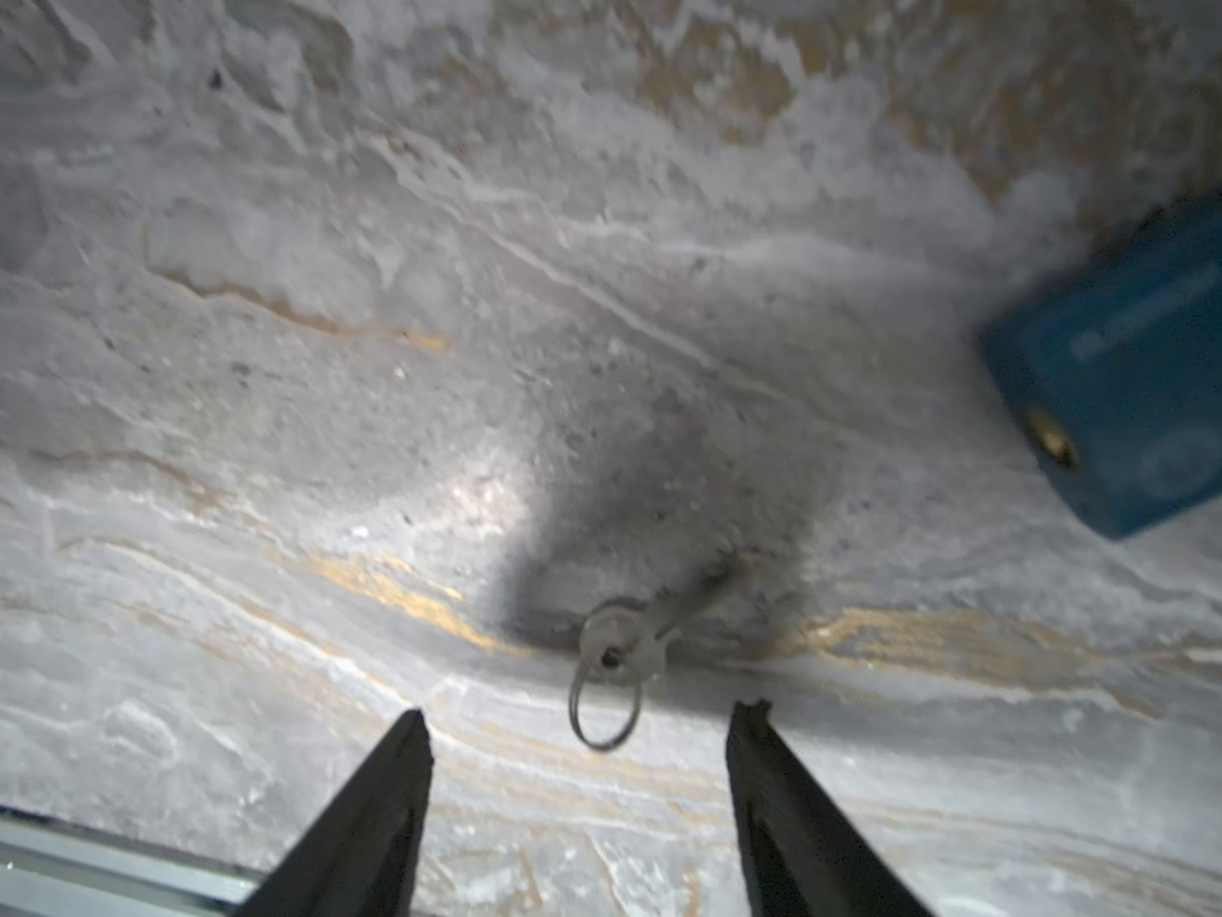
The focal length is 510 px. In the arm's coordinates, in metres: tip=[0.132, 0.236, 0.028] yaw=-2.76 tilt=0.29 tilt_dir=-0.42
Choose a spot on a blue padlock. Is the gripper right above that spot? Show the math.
Blue padlock: pixel (1171, 357)
Where the gripper would land: (592, 662)
Gap right in the picture ≈ 0.083 m
Gap up in the picture ≈ 0.066 m
Picture right, in the arm's axes = (cos(yaw), sin(yaw)) = (cos(-2.76), sin(-2.76)) = (-0.928, -0.372)
Picture up, in the arm's axes = (-sin(yaw), cos(yaw)) = (0.372, -0.928)
Move = gap right * picture right + gap up * picture up = 0.083 * (-0.928, -0.372) + 0.066 * (0.372, -0.928) = (-0.052, -0.092) m
New position = tip + move = (0.132, 0.236) + (-0.052, -0.092) = (0.080, 0.144) m
Length of the move = sqrt((-0.052)^2 + (-0.092)^2) = 0.106 m
Lined up (within 0.02 m)? 0.106 >= 0.02, so no
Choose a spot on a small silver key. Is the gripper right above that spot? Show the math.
Small silver key: pixel (652, 628)
Where the gripper would land: (592, 662)
Gap right in the picture ≈ 0.014 m
Gap up in the picture ≈ 0.010 m
Picture right, in the arm's axes = (cos(yaw), sin(yaw)) = (cos(-2.76), sin(-2.76)) = (-0.928, -0.372)
Picture up, in the arm's axes = (-sin(yaw), cos(yaw)) = (0.372, -0.928)
Move = gap right * picture right + gap up * picture up = 0.014 * (-0.928, -0.372) + 0.010 * (0.372, -0.928) = (-0.009, -0.014) m
New position = tip + move = (0.132, 0.236) + (-0.009, -0.014) = (0.123, 0.222) m
Length of the move = sqrt((-0.009)^2 + (-0.014)^2) = 0.017 m
Lined up (within 0.02 m)? 0.017 < 0.02, so yes
